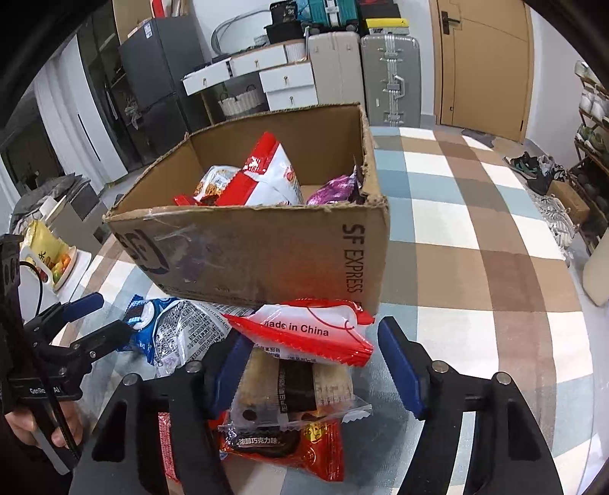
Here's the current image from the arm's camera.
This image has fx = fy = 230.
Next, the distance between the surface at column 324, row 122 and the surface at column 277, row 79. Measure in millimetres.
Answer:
1649 millimetres
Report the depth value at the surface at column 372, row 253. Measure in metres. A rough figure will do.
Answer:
0.12 metres
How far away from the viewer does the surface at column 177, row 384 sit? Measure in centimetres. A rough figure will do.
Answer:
6 centimetres
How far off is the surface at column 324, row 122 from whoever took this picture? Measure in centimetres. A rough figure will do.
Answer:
22 centimetres
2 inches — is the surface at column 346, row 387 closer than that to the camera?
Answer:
no
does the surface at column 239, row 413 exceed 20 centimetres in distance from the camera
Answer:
no
